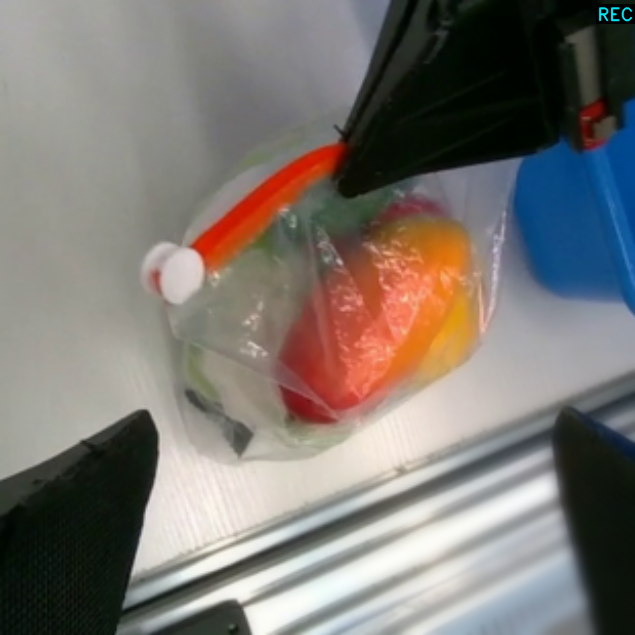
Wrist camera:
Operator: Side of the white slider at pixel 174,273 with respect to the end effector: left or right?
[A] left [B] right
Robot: A
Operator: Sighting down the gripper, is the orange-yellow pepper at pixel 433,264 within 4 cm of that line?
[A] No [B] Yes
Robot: A
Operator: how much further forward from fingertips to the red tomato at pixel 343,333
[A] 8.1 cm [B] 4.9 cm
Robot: A
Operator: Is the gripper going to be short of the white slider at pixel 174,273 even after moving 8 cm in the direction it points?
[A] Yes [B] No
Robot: B
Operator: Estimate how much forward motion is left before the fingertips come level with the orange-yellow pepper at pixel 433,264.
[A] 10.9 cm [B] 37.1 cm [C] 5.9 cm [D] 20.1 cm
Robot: A
